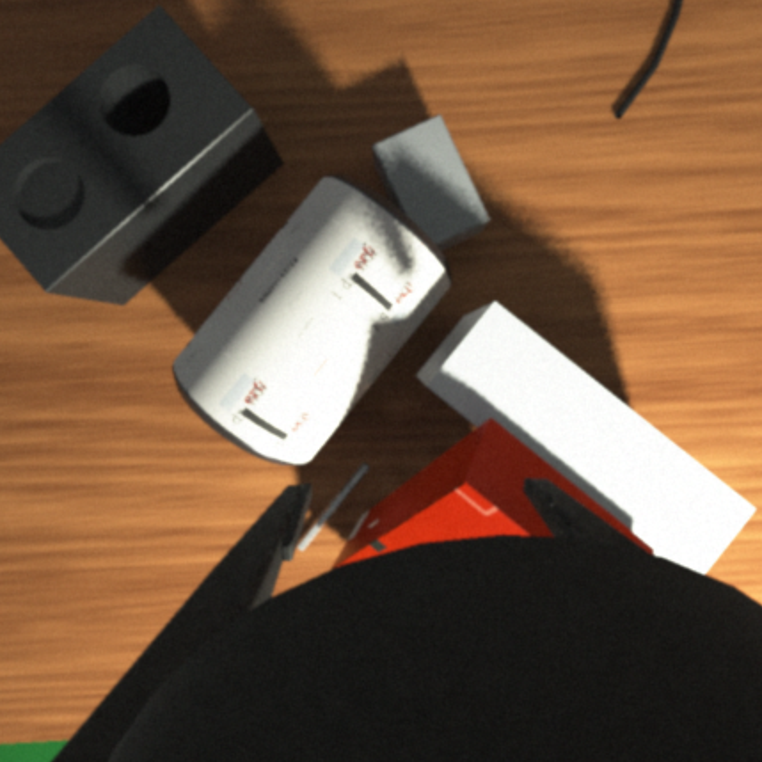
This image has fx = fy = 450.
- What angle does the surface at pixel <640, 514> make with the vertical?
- 90°
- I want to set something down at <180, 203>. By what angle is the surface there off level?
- 90°
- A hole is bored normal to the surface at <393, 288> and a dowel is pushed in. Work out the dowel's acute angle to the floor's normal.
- 34°
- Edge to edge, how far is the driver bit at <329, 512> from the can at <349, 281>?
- 3.2 centimeters
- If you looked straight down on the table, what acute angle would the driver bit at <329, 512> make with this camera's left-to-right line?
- 51°
